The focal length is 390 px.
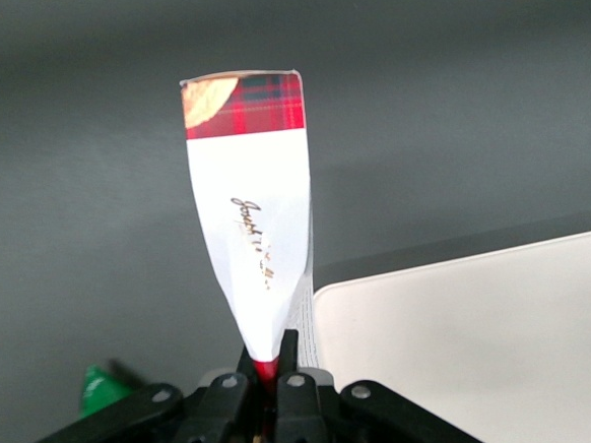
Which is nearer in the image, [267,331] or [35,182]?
[267,331]

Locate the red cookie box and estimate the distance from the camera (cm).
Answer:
(256, 214), 12.8 cm

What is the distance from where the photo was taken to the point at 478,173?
1.365 ft

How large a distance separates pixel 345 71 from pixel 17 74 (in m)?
0.34

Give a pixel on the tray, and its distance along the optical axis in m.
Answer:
(478, 346), 0.433 m

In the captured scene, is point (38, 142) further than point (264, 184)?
Yes

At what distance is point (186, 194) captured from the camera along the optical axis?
417 mm

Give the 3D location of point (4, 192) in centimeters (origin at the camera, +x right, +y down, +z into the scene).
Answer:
(-30.7, -3.1, 41.6)

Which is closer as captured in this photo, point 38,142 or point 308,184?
point 308,184

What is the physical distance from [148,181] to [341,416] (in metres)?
0.36

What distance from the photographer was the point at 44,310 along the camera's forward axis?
429mm

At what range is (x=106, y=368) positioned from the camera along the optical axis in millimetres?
436

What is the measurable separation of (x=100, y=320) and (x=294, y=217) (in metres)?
0.38

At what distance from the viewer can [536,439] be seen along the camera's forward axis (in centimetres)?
44.3

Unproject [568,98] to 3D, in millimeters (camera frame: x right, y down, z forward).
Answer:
(287, -130, 408)

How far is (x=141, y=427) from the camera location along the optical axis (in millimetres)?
99

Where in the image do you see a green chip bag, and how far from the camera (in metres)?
[101, 388], 0.395 metres

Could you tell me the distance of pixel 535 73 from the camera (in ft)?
1.33

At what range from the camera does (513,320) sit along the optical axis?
0.43 m
